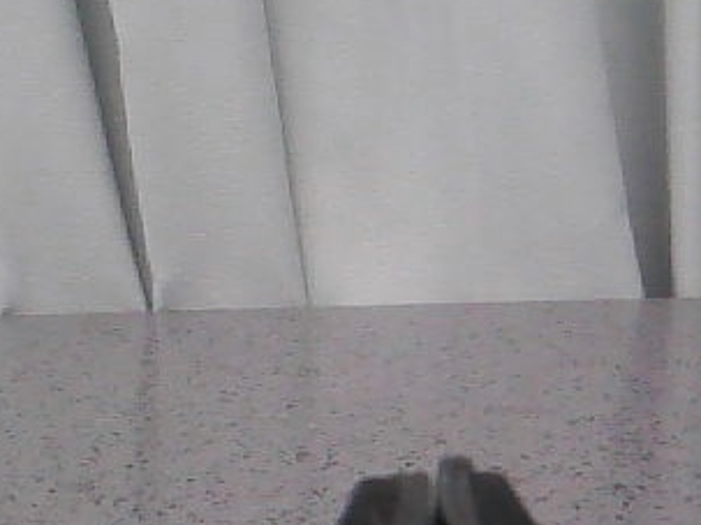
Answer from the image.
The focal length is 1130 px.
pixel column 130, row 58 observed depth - 61.5 cm
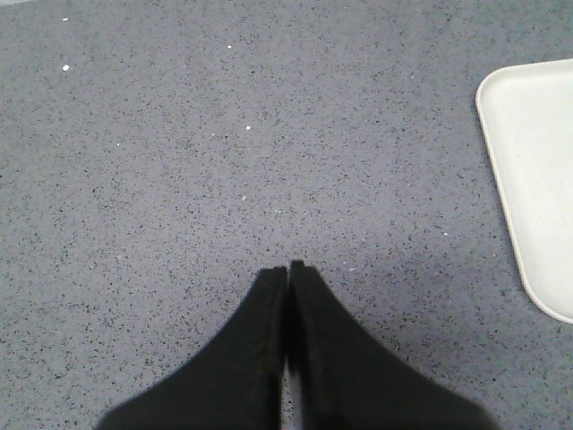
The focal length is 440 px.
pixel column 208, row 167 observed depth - 41.4 cm
